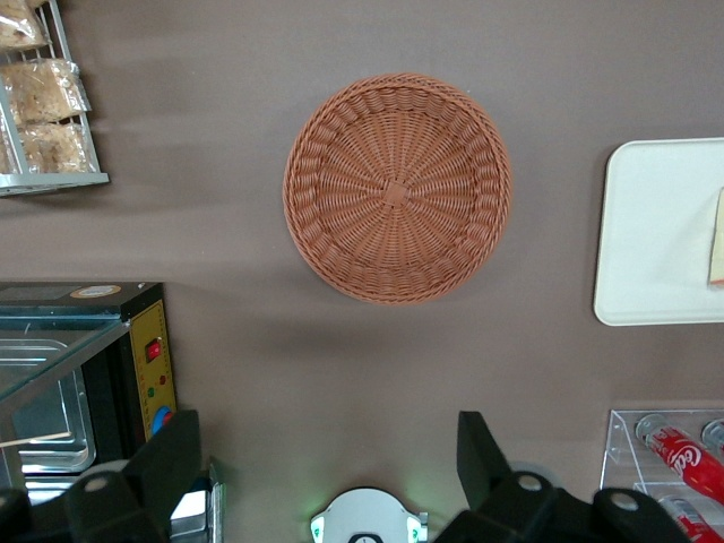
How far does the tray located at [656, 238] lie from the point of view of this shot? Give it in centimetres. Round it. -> 63
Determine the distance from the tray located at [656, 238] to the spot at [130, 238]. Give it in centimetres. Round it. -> 76
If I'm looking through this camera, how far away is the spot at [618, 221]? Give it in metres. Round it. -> 0.62
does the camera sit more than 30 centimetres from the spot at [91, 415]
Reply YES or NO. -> YES
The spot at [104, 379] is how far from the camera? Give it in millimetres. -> 558
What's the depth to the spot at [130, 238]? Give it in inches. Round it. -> 25
